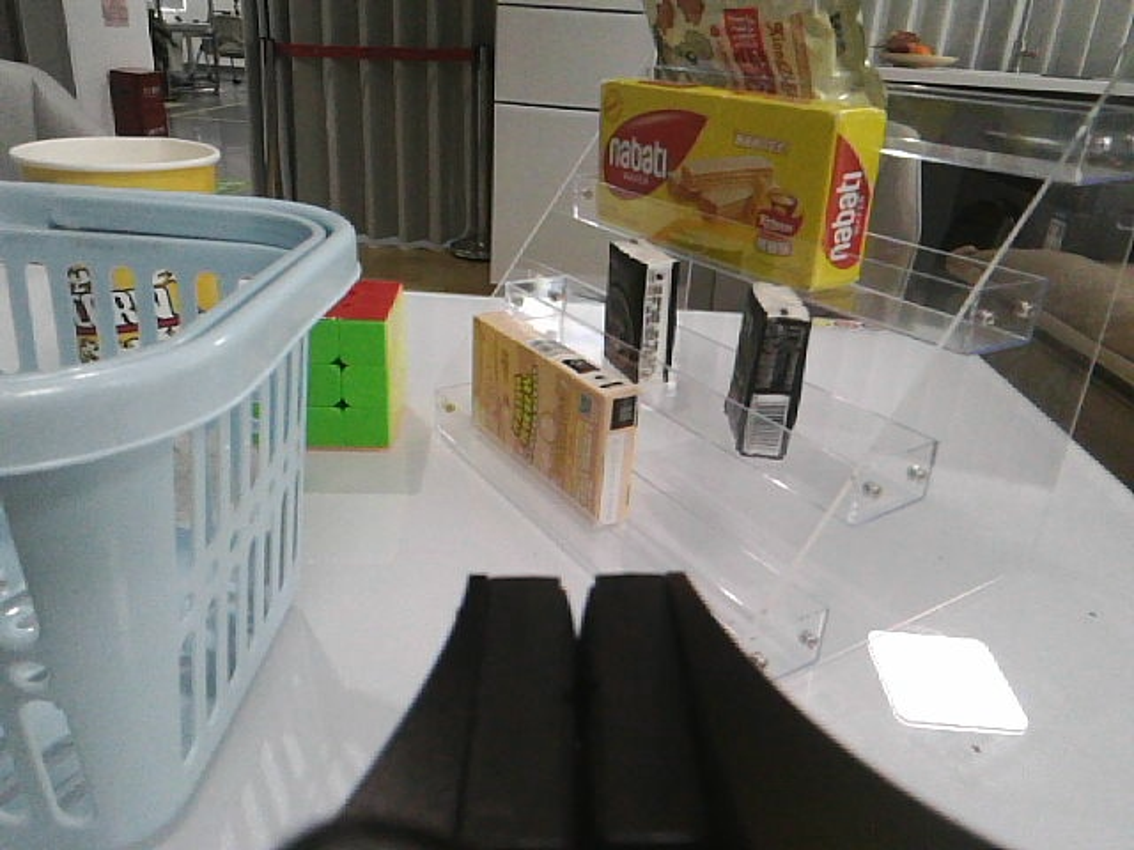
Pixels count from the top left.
how wide would u say the nabati box is
1. 14.4cm
2. 9.3cm
3. 34.7cm
4. 22.3cm
2.
Hey, which is nearer the camera, the tissue or the darker similar pack?
1. the tissue
2. the darker similar pack
2.
distance from the colour cube at pixel (355,365) to the darker similar pack at pixel (771,372)?
1. 26.9cm
2. 44.4cm
1.
